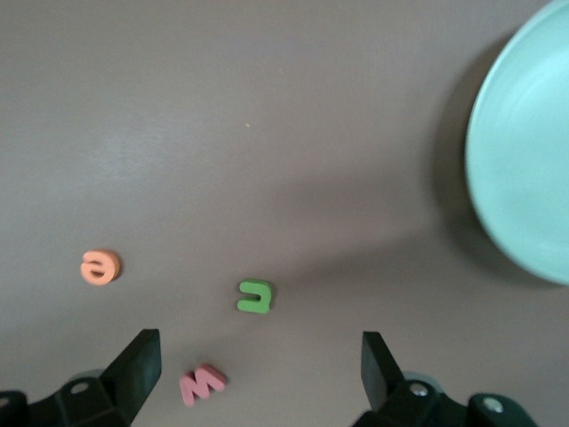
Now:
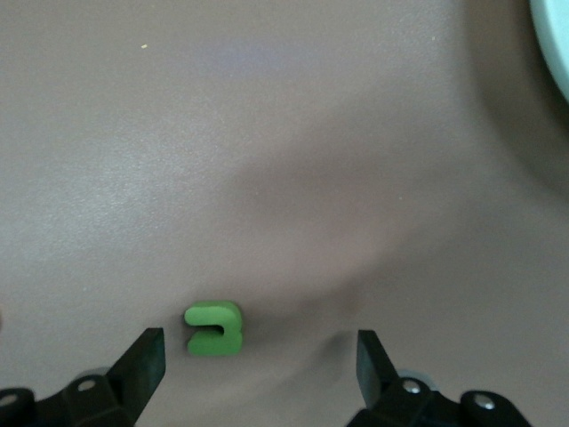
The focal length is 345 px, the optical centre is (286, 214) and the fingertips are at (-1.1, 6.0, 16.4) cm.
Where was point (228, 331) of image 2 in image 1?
[263, 299]
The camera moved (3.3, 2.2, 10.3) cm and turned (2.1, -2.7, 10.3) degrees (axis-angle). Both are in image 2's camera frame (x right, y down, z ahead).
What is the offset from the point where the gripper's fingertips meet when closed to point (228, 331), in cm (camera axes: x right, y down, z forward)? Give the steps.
In image 1: (263, 299)
Lens distortion: small
With the camera's turn undone = (263, 299) rotated by (-2.1, 2.7, -10.3) degrees = (296, 314)
Disparity in x = 296 - 228 = 68 px
Pixels from centre = 296 - 286 = 10 px
Depth = (focal length * move right - pixels from centre * move ahead) / disparity = (345 * 3.3 - 10 * 10.3) / 68 = (1138.5 - 103) / 68 = 1035.5 / 68 = 15.2 cm
Right of the camera = (x - centre x) * depth / focal length = (228 - 286) * 15.2 / 345 = -2.6 cm
Down from the camera = (y - centre y) * depth / focal length = (331 - 214) * 15.2 / 345 = 5.2 cm
Offset = (right, down, depth) - fingertips = (-2.6, 5.2, 15.2) - (-1.1, 6.0, 16.4) = (-1.5, -0.8, -1.2) cm
Between the fingers? yes
